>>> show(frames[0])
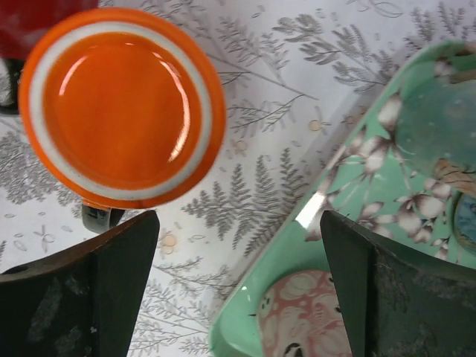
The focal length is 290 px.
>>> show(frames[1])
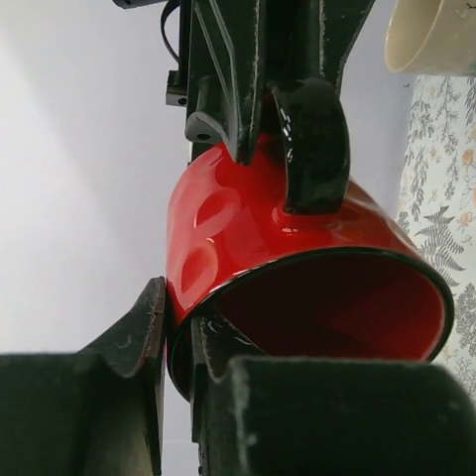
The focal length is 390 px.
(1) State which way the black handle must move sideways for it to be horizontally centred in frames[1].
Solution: Left
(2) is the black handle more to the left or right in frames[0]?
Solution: Left
